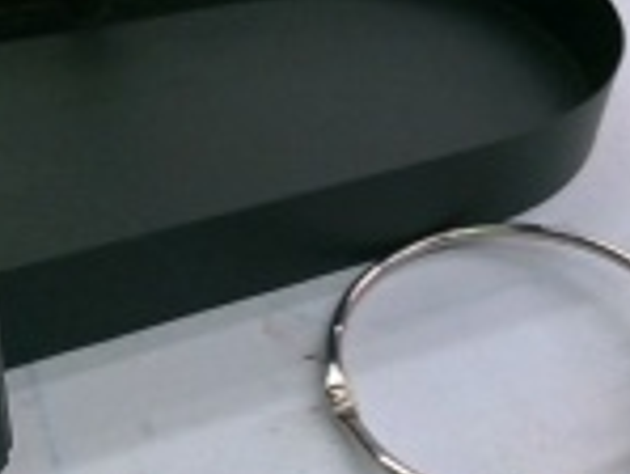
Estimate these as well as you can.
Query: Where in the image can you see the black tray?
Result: (82, 124)
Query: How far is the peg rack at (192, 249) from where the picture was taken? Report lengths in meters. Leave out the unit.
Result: Not found.
